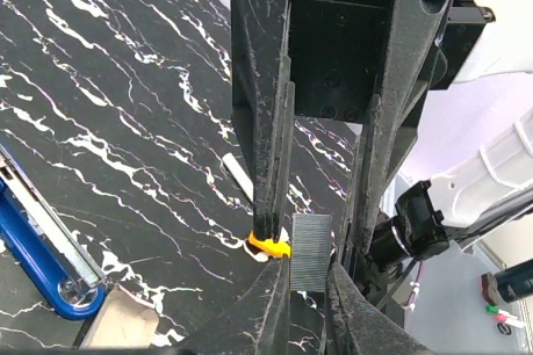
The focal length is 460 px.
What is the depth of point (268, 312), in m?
0.10
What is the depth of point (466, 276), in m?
0.89
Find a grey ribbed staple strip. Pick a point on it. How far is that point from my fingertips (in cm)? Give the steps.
Where the fingertips would meet: pixel (306, 271), depth: about 14.9 cm
Grey ribbed staple strip: pixel (311, 229), depth: about 14.8 cm
Ahead = object depth - fingertip depth = 14.8 - 14.9 = -0.1 cm
Right of the fingertips: about 0.2 cm
Down from the fingertips: about -1.4 cm
Distance = sqrt(ahead^2 + right^2 + down^2) = sqrt((-0.1)^2 + 0.2^2 + (-1.4)^2) = 1.4 cm
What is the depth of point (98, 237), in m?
0.38
